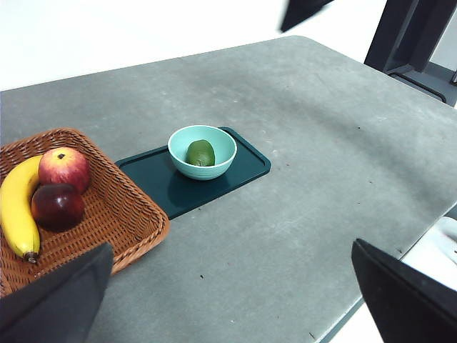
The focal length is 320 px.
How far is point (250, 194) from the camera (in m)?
0.574
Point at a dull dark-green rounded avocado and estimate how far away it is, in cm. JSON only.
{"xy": [201, 151], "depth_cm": 57.0}
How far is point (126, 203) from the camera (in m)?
0.469
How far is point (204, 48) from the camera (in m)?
0.994
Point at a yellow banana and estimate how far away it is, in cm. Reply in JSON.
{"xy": [18, 207], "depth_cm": 42.8}
